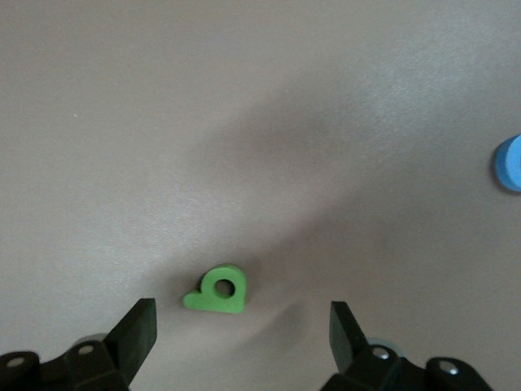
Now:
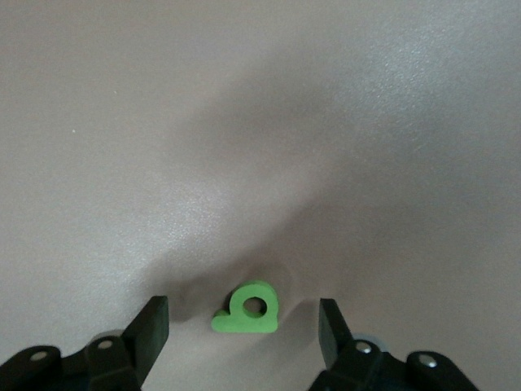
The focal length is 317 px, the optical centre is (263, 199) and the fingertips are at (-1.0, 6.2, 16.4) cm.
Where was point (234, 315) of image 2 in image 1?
[204, 294]
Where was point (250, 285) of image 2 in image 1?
[222, 268]
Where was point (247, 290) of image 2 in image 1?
[219, 272]
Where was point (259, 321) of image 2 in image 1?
[227, 301]
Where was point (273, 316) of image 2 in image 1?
[240, 298]
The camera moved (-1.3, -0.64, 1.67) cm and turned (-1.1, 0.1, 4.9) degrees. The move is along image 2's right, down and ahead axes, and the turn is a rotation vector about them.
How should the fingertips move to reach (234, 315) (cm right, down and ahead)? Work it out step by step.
Same point in image 1: (204, 294)
Lens distortion: small
With the camera's turn undone = (204, 294) rotated by (1.1, -0.1, -4.9) degrees = (212, 292)
Parallax in y = 292 - 315 = -23 px
Pixels from centre = 292 - 199 = 93 px
Depth = (focal length × move down - pixels from centre × move ahead) / parallax = (317 × (-0.64) - 93 × 1.67) / (-23) = (-202.88 - 155.31) / (-23) = -358.19 / (-23) = 15.6 cm
Right of the camera = (x - centre x) × depth / focal length = (234 - 263) × 15.6 / 317 = -1.4 cm
Down from the camera = (y - centre y) × depth / focal length = (315 - 199) × 15.6 / 317 = 5.7 cm
Offset = (right, down, depth) - fingertips = (-1.4, 5.7, 15.6) - (-1.0, 6.2, 16.4) = (-0.4, -0.5, -0.8) cm
Between the fingers? yes
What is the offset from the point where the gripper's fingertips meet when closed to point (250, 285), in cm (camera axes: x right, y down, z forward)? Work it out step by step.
Same point in image 1: (222, 268)
Lens distortion: small
With the camera's turn undone = (222, 268) rotated by (1.1, -0.1, -4.9) degrees = (227, 265)
Parallax in x = 227 - 250 = -23 px
Pixels from centre = 227 - 263 = -36 px
Depth = (focal length × move right - pixels from centre × move ahead) / parallax = (317 × (-1.3) - (-36) × 1.67) / (-23) = (-412.1 - (-60.12)) / (-23) = -351.98 / (-23) = 15.3 cm
Right of the camera = (x - centre x) × depth / focal length = (250 - 263) × 15.3 / 317 = -0.6 cm
Down from the camera = (y - centre y) × depth / focal length = (285 - 199) × 15.3 / 317 = 4.2 cm
Offset = (right, down, depth) - fingertips = (-0.6, 4.2, 15.3) - (-1.0, 6.2, 16.4) = (0.4, -2.0, -1.1) cm
Between the fingers? no
